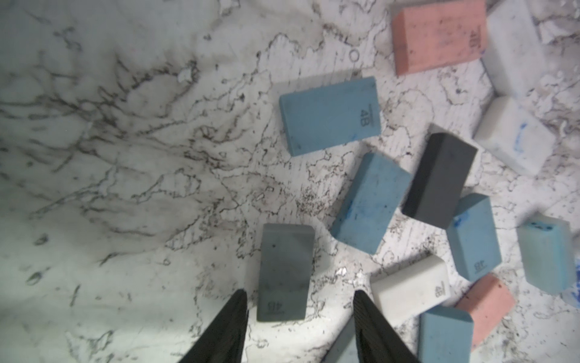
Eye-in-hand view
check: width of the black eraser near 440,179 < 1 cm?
nope
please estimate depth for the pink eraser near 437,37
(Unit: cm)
9.1 cm
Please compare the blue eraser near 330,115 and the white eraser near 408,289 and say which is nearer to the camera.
the blue eraser
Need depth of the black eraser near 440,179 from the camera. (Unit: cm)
10.2 cm
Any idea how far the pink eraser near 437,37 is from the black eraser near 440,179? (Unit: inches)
2.4 in
